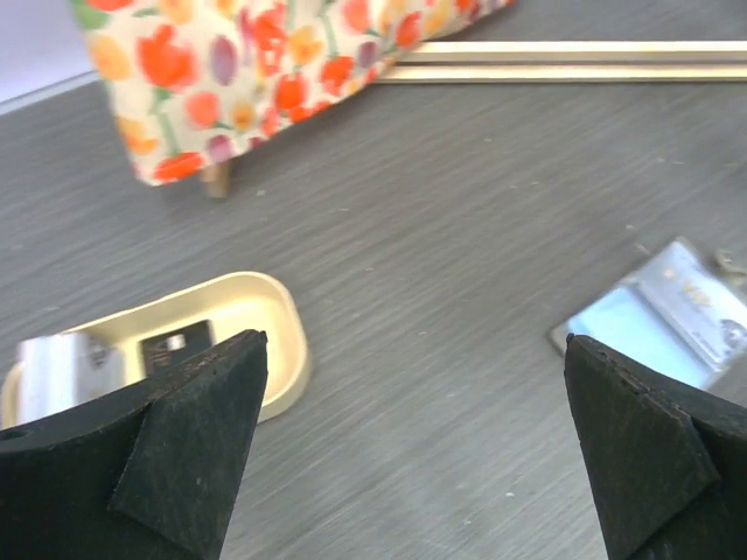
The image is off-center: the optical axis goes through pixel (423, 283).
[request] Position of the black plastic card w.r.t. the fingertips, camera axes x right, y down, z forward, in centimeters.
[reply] (-18.2, 2.8, 22.8)
